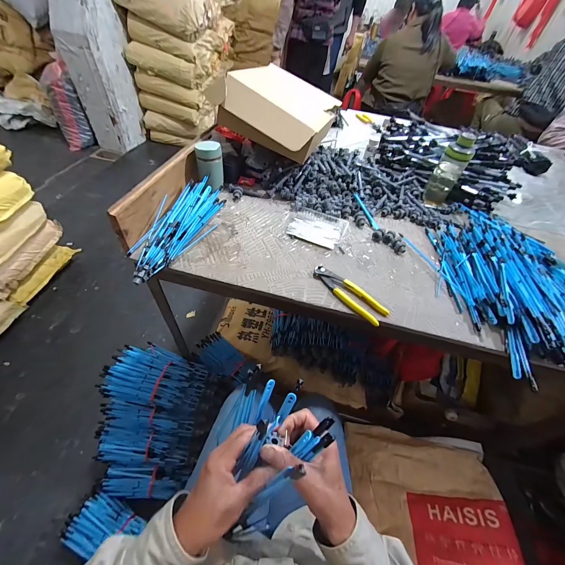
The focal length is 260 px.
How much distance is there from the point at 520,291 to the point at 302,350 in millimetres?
595

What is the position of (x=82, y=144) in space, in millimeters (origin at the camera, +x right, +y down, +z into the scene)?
(-1594, -1101, 2078)

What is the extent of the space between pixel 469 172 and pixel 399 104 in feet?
3.689

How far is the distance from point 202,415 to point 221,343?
256 millimetres

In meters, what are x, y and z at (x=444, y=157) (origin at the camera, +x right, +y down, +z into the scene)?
(0.433, -0.334, 0.697)

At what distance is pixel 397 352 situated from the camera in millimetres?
836

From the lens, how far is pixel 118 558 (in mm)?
257

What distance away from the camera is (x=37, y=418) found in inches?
37.94

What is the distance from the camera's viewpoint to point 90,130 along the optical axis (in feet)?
6.729

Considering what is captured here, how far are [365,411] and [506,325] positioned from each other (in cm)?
65.3

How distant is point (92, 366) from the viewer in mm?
1088

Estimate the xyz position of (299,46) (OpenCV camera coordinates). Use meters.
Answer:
(0.121, -1.710, 1.891)

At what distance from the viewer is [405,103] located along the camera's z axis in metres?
1.571

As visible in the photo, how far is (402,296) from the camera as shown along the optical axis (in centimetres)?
53.8

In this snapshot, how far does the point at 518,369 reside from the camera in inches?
17.65

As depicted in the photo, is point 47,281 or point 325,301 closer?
point 325,301

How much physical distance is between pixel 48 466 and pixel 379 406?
1184 millimetres

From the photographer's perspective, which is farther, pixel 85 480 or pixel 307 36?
pixel 307 36

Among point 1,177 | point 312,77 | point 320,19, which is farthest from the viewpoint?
point 312,77

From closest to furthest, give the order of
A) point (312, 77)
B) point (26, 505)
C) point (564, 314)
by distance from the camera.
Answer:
point (564, 314) → point (26, 505) → point (312, 77)

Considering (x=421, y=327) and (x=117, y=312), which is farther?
(x=117, y=312)

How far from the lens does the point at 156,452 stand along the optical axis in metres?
0.792

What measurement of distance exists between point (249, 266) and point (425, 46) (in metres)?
1.721
